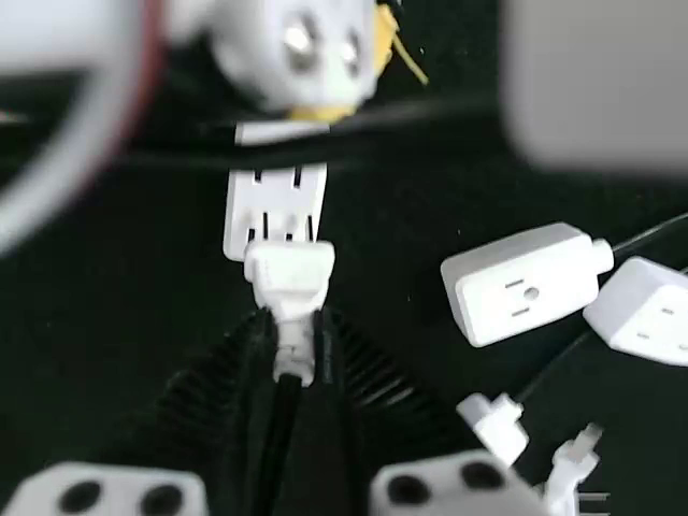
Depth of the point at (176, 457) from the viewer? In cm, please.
I'd estimate 8.0 centimeters.
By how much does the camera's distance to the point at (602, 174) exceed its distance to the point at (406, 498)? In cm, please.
Roughly 9.5 centimeters farther from the camera.
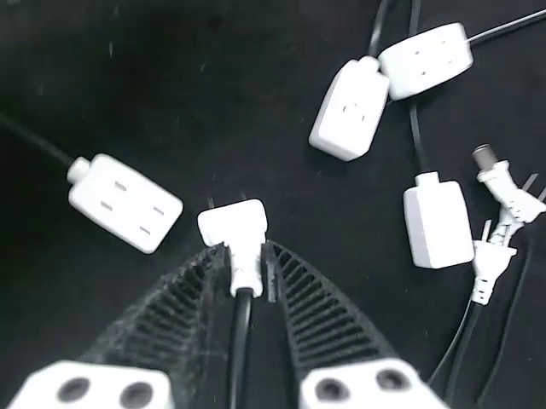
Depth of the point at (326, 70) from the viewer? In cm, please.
I'd estimate 22.7 centimeters.
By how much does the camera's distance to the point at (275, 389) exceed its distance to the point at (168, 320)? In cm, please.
Roughly 13.3 centimeters farther from the camera.
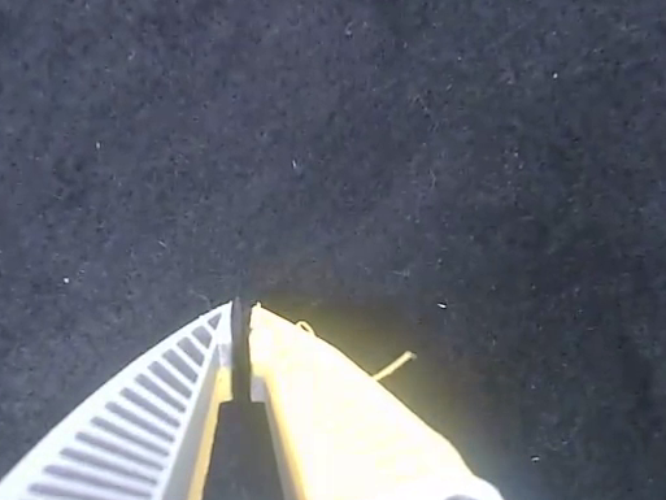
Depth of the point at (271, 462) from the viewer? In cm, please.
I'd estimate 13.8 centimeters.
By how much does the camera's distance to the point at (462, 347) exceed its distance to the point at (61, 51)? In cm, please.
Roughly 2.1 centimeters farther from the camera.
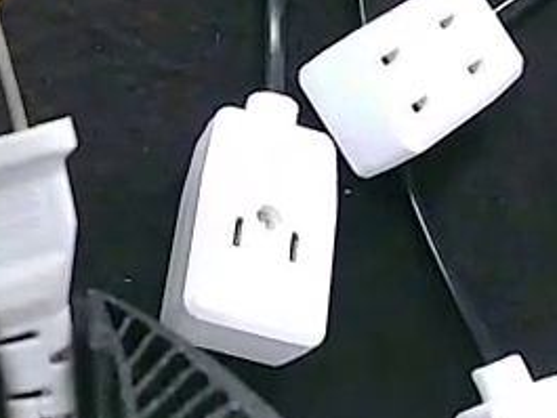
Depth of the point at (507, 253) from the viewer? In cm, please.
I'd estimate 24.1 centimeters.
